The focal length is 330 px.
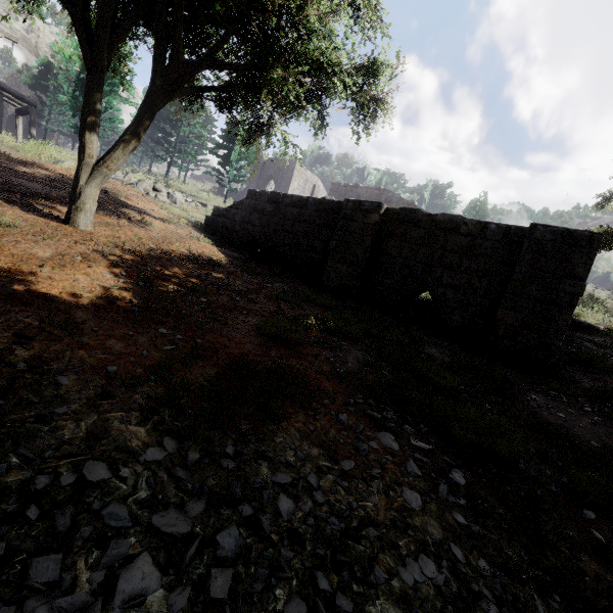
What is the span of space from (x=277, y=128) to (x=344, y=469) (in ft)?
26.8

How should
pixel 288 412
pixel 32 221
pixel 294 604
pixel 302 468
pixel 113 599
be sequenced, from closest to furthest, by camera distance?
pixel 113 599
pixel 294 604
pixel 302 468
pixel 288 412
pixel 32 221

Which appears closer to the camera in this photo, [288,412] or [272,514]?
[272,514]

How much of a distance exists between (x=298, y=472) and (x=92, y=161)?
7.62 meters

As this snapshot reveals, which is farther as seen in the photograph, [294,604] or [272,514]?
[272,514]

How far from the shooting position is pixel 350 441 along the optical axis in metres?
3.43

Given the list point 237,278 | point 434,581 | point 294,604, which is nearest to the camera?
point 294,604

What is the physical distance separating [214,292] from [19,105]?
105 feet

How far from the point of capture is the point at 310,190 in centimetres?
3968

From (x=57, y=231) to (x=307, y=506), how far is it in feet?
22.8

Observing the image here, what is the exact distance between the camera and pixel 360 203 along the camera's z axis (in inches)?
390

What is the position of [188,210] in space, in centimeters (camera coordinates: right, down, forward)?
(-632, -511, 1718)

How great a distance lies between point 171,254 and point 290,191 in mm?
30806

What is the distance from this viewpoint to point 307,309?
770cm

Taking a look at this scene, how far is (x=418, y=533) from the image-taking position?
2.59 meters

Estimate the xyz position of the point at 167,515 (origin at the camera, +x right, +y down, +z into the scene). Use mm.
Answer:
(-898, 1338, 2106)

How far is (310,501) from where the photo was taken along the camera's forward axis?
8.45 feet

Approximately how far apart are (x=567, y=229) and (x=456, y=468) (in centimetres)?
638

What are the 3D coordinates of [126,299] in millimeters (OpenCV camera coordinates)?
(-2715, -104, 4839)

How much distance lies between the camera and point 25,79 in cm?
3037

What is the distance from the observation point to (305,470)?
9.40ft

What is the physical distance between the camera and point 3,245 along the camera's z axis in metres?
4.84
